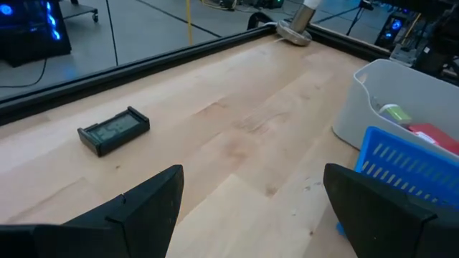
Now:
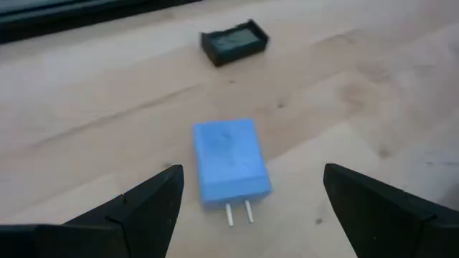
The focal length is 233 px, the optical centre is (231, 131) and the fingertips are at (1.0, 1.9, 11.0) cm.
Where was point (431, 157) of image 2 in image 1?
[307, 182]
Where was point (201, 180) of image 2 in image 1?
out of view
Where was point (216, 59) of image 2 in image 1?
[97, 149]
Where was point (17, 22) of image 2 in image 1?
out of view
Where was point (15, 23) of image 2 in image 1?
out of view
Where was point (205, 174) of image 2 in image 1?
out of view
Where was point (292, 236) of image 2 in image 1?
out of view
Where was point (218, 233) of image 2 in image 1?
out of view
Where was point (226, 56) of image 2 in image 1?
[107, 144]
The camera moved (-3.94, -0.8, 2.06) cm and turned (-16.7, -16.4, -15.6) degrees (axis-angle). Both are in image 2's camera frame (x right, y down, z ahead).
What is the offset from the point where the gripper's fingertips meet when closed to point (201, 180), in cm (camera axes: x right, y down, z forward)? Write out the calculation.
Same point in image 1: out of view, so can't triangulate
Estimated depth ≈ 15.6 cm
Right of the camera = (x - centre x) * depth / focal length = (201 - 231) * 15.6 / 233 = -2.0 cm
Down from the camera = (y - centre y) * depth / focal length = (180 - 131) * 15.6 / 233 = 3.3 cm
Offset = (right, down, depth) - fingertips = (-2.0, 3.3, 15.6) - (1.0, 1.9, 11.0) = (-3.0, 1.4, 4.6) cm
If I closed now, would that point be between the fingertips? no
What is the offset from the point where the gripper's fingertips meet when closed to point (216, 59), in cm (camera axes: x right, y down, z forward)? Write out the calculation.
Same point in image 1: (97, 149)
Lens distortion: small
Without the rotation = (97, 149) rotated by (16.7, 16.4, 15.6) degrees = (180, 57)
Parallax in x = 180 - 216 = -36 px
Pixels from centre = 180 - 231 = -51 px
Depth = (focal length * move right - pixels from centre * move ahead) / parallax = (233 * (-3.94) - (-51) * 2.06) / (-36) = (-918.02 - (-105.06)) / (-36) = -812.96 / (-36) = 22.6 cm
Right of the camera = (x - centre x) * depth / focal length = (216 - 231) * 22.6 / 233 = -1.5 cm
Down from the camera = (y - centre y) * depth / focal length = (59 - 131) * 22.6 / 233 = -7.0 cm
Offset = (right, down, depth) - fingertips = (-1.5, -7.0, 22.6) - (1.0, 1.9, 11.0) = (-2.5, -8.9, 11.6) cm
If I closed now, would that point be between the fingertips? no
